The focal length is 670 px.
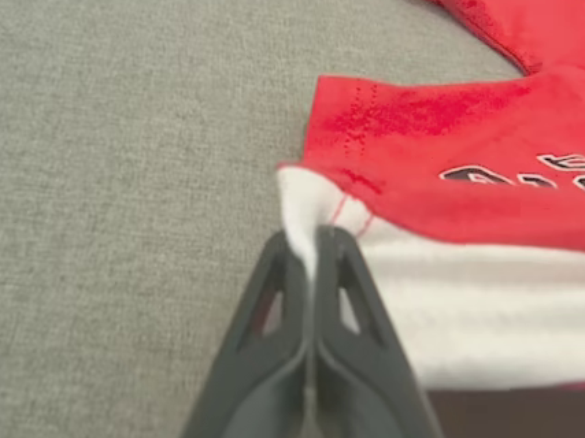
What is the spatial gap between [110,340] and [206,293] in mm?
26

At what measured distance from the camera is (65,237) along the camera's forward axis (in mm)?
171

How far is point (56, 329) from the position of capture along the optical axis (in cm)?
15.3

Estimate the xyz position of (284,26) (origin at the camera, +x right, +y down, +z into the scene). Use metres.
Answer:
(-0.002, -0.078, 0.268)

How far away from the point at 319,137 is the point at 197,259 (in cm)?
5.8

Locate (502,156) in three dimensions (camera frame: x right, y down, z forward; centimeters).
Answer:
(6.5, -1.9, 20.5)

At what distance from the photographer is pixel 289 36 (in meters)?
0.261

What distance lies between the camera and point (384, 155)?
7.99 inches

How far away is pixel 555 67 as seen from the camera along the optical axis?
0.254m

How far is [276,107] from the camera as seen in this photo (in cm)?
22.4

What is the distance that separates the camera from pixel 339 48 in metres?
0.261

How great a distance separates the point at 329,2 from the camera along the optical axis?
0.964 ft

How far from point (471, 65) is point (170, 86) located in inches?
4.89

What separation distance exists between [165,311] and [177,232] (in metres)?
0.026

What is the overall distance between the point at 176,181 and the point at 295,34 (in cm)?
10.1

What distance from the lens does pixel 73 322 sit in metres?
0.155

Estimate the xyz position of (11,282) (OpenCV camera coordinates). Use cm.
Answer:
(-6.6, 1.5, 15.9)
